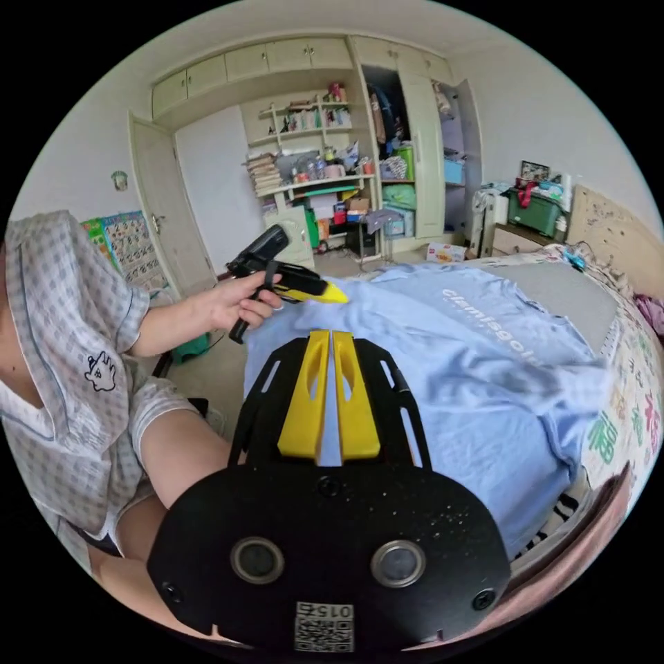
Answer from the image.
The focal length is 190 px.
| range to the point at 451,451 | 0.27 m. |
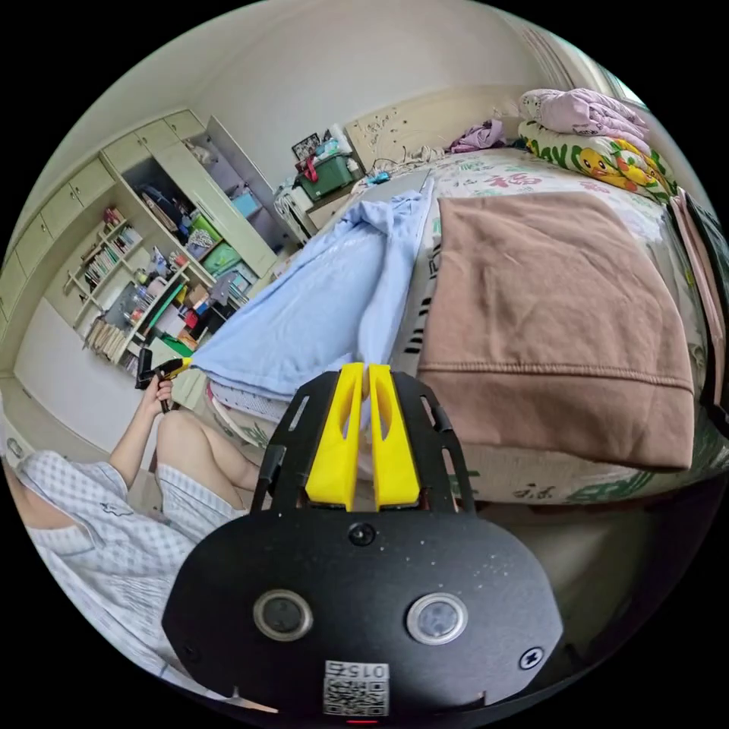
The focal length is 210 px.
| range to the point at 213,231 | 2.60 m. |
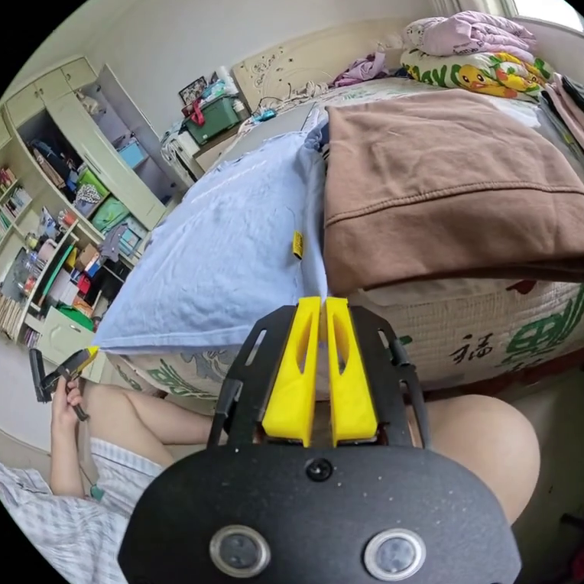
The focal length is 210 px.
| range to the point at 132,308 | 0.60 m. |
